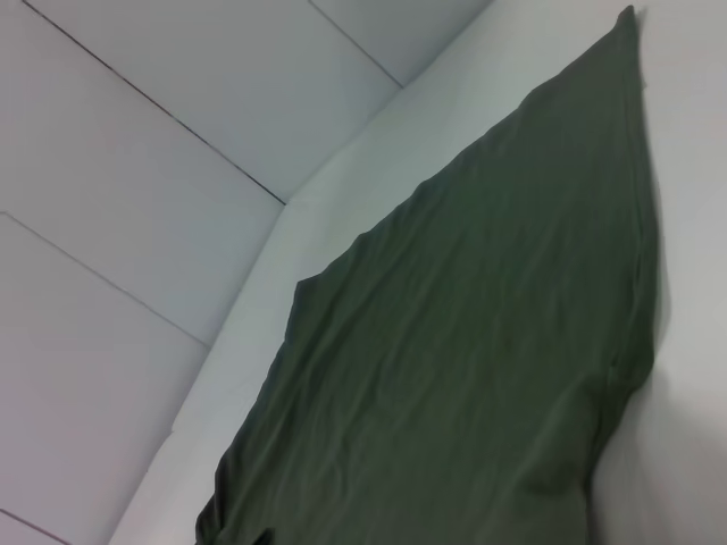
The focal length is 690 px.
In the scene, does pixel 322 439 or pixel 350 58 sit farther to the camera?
pixel 350 58

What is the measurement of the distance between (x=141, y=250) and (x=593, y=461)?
1.065 metres

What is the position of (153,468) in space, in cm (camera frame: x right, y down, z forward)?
(-32.9, 29.2, 105.6)

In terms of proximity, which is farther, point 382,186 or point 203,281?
point 203,281

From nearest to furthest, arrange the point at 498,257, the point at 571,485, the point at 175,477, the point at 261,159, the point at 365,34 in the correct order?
1. the point at 571,485
2. the point at 498,257
3. the point at 175,477
4. the point at 365,34
5. the point at 261,159

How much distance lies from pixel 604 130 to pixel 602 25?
0.185 metres

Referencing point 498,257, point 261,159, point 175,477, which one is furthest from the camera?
point 261,159

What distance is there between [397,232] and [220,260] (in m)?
0.663

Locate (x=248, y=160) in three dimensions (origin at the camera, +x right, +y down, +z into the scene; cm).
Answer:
(-25.1, -24.0, 142.5)

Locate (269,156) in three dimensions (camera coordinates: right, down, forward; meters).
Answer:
(-0.204, -0.246, 1.404)

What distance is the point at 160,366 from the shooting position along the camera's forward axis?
3.879 ft

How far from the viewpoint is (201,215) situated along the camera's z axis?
4.445 ft

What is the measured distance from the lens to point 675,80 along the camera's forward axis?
1.579ft

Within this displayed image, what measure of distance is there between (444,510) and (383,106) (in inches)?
38.32

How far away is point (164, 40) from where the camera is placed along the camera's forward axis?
1.280 meters

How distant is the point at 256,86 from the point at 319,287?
58.1 cm

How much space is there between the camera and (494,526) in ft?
1.138

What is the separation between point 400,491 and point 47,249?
92.2 cm

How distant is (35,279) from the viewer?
3.683ft

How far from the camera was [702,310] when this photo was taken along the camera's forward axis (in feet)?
1.089

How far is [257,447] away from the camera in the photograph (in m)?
0.689

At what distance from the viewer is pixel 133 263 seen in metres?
1.231

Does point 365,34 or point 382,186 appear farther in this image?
point 365,34
